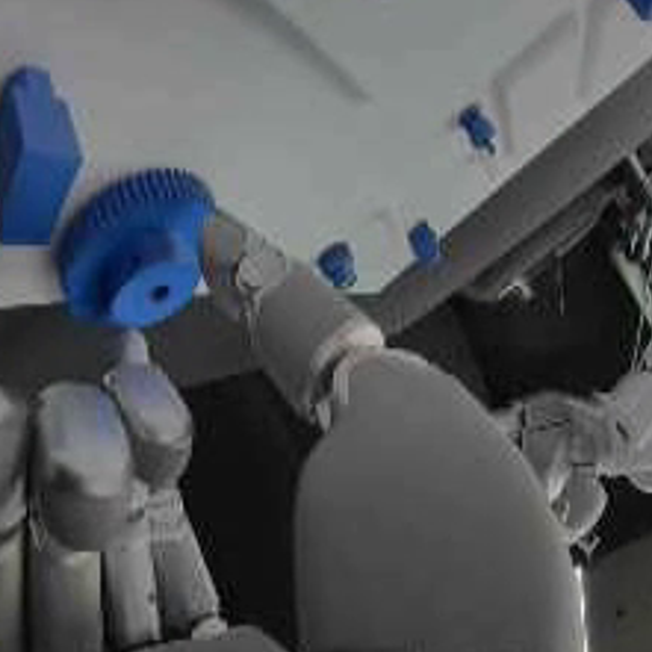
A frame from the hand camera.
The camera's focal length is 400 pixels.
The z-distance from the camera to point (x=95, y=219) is 4.1 inches.
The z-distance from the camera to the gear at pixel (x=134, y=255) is 4.6 inches.
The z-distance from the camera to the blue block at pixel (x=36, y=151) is 2.2 inches.
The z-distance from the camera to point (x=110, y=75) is 3.2 inches.
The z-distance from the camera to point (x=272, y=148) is 5.7 inches.
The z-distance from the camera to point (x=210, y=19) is 3.5 inches.
